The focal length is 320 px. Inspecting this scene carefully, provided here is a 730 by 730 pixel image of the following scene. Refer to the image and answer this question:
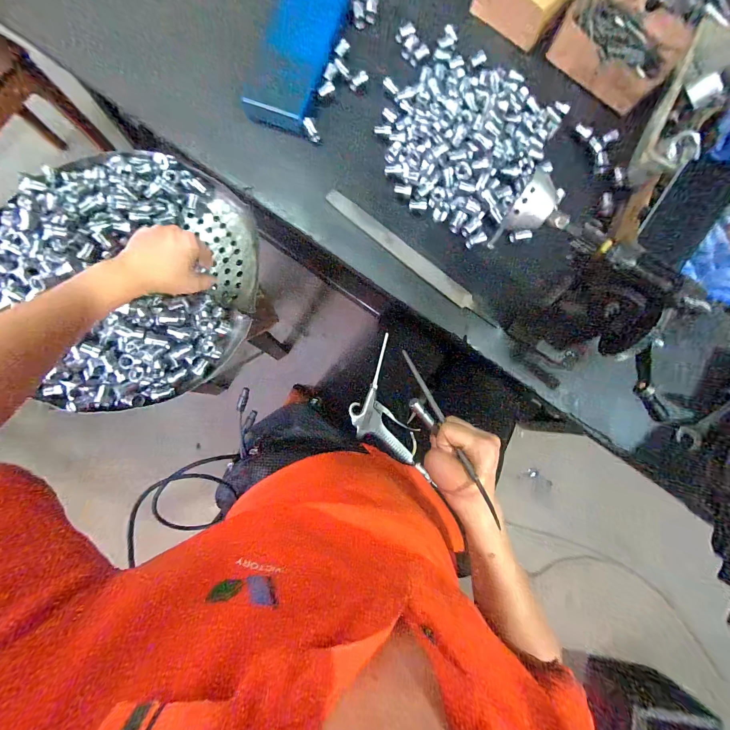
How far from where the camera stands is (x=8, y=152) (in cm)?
92.9

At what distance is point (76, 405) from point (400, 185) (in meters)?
0.527

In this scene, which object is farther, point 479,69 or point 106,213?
point 479,69

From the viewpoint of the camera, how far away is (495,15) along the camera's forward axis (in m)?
0.502

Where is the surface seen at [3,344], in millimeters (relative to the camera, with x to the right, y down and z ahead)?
(-290, -16, 256)

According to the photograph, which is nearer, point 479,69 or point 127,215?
point 127,215

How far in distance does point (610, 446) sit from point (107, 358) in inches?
27.30

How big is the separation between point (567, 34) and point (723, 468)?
658 millimetres

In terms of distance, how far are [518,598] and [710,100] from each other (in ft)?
2.335

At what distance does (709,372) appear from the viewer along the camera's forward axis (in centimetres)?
46.0

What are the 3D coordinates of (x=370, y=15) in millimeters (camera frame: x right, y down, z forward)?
(9, -546, 500)

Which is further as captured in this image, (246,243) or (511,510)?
(511,510)

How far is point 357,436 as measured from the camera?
0.492m

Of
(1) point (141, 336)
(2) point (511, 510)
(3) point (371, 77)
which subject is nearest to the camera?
(1) point (141, 336)

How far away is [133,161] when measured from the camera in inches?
18.45

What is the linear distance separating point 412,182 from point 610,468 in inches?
39.22

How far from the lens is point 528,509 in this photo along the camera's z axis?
1.079 m

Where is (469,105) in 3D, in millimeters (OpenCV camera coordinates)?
(150, -373, 460)

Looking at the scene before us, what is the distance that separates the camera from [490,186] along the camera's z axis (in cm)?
44.8

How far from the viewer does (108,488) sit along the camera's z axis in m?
0.875

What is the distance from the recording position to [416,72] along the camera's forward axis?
48.6 cm

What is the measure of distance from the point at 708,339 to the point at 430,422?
45.8cm

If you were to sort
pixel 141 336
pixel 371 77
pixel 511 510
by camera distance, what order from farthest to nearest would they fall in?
pixel 511 510, pixel 371 77, pixel 141 336
